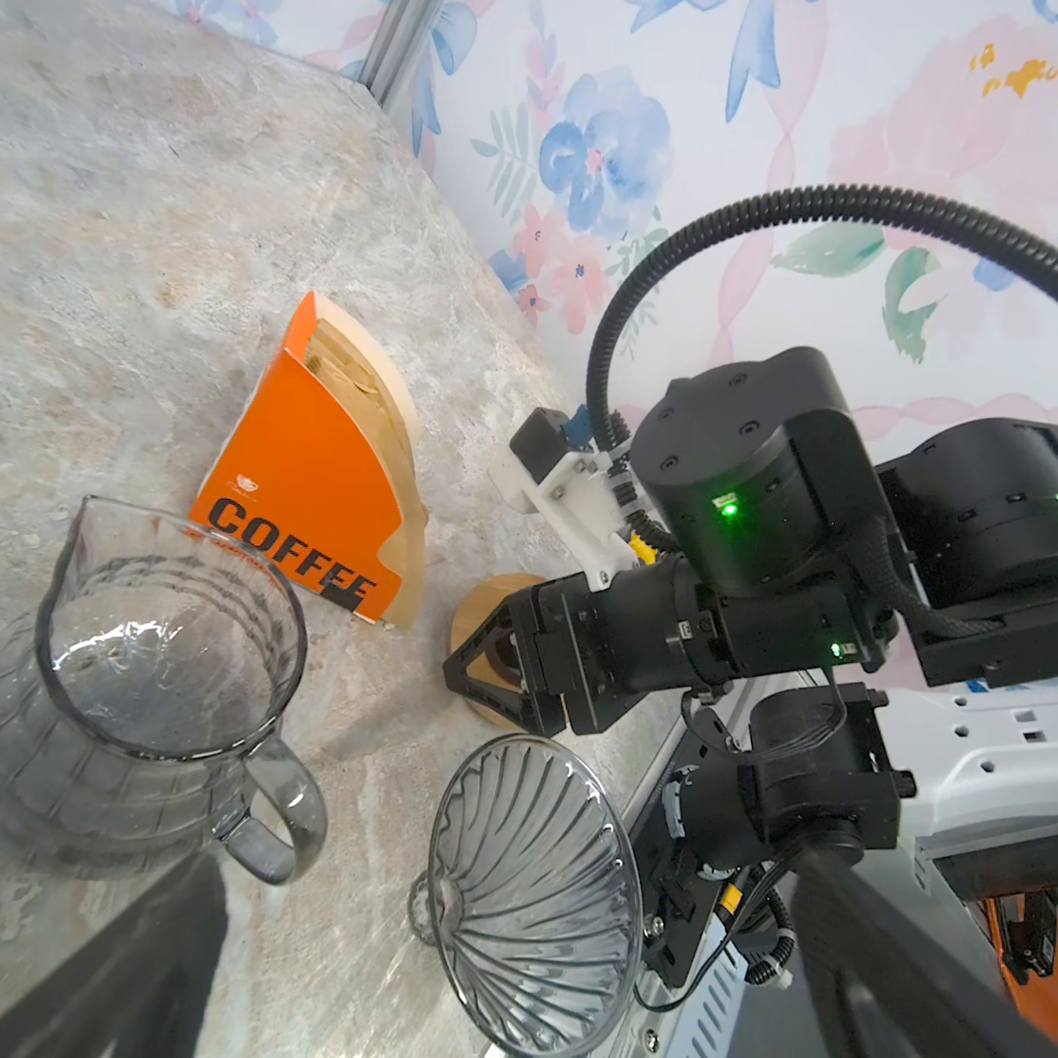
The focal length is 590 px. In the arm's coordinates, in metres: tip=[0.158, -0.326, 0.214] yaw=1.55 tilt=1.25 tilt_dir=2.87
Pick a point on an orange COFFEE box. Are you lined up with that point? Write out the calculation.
Orange COFFEE box: at (305, 478)
Where the gripper would land if it went straight down: (182, 997)
Gap right in the picture ≈ -0.023 m (measured parallel to the ground, though from here the point appears right of the landing spot)
Gap up in the picture ≈ 0.183 m
Picture right, in the arm's axes = (cos(yaw), sin(yaw)) = (cos(1.55), sin(1.55)) = (0.021, 1.000)
Picture up, in the arm's axes = (-sin(yaw), cos(yaw)) = (-1.000, 0.021)
Move = gap right * picture right + gap up * picture up = -0.023 * (0.021, 1.000) + 0.183 * (-1.000, 0.021) = (-0.183, -0.019) m
Target = tip + move = (0.158, -0.326) + (-0.183, -0.019) = (-0.025, -0.345) m
Distance to move = sqrt((-0.183)^2 + (-0.019)^2) = 0.184 m
Lined up (within 0.02 m)? 0.184 >= 0.02, so no
